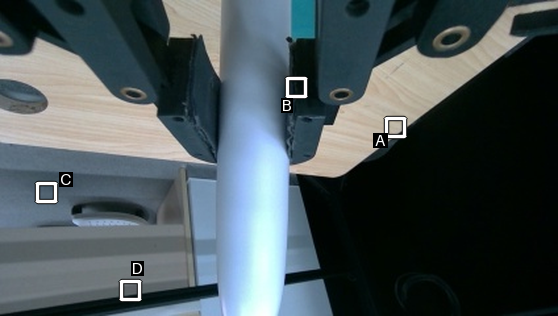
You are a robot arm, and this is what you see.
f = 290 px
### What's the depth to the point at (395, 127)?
About 52.0 cm from the camera.

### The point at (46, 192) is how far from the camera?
Maybe 138.4 cm.

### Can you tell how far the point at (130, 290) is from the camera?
Close to 112.5 cm.

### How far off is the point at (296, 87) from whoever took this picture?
About 7.5 cm from the camera.

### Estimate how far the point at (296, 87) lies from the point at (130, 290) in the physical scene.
Straight line: 132.3 cm.

